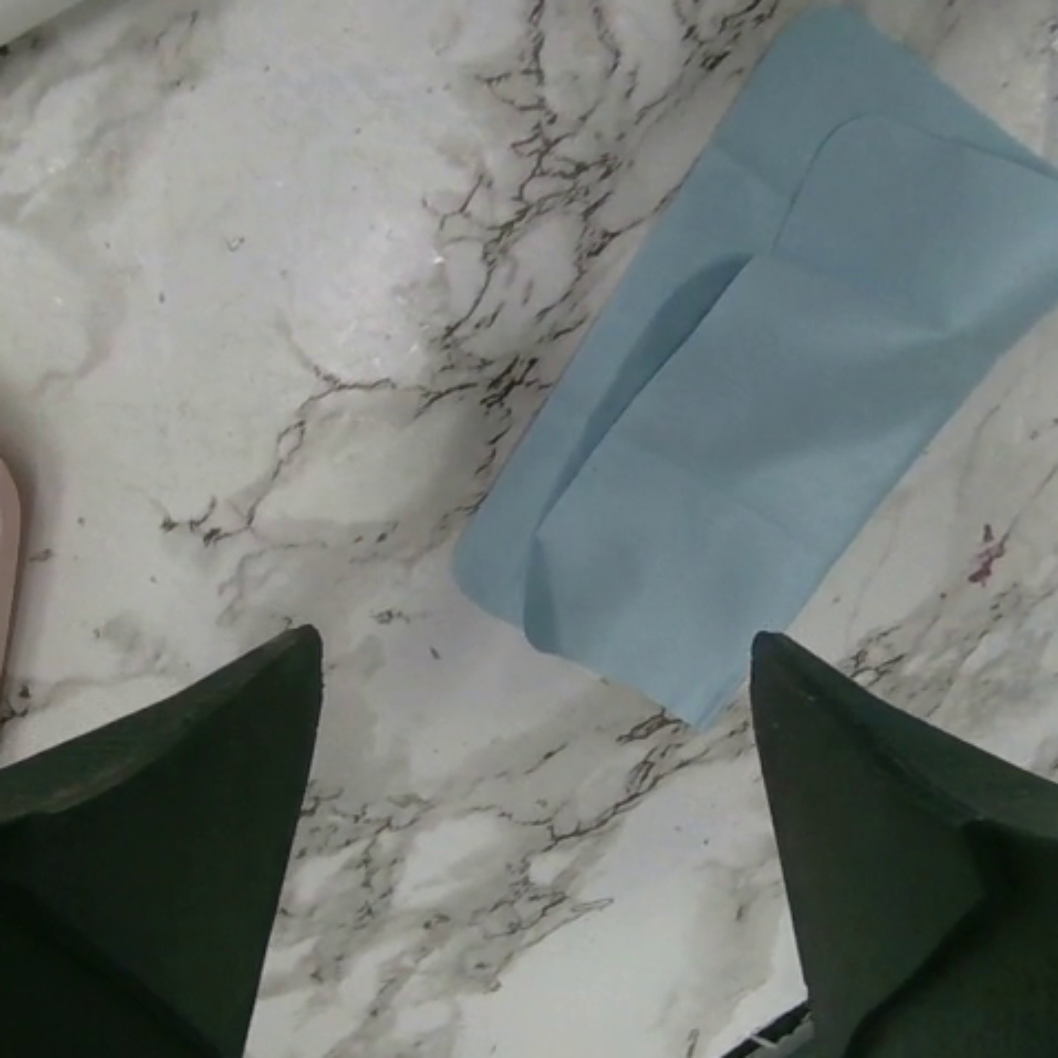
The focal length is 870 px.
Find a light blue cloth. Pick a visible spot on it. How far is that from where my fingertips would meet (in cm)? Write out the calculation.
Where the fingertips would meet: at (534, 652), depth ≈ 14.9 cm
Light blue cloth: at (859, 244), depth ≈ 16.8 cm
Forward = object depth - fingertip depth = 16.8 - 14.9 = 1.9 cm
Right of the fingertips ≈ 6.2 cm
Down from the fingertips ≈ -7.7 cm
Straight-line distance = √(forward² + right² + down²) = √(1.9² + 6.2² + (-7.7)²) = 10.1 cm
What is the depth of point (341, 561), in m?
0.200
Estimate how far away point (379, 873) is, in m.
0.239
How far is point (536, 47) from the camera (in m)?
0.156
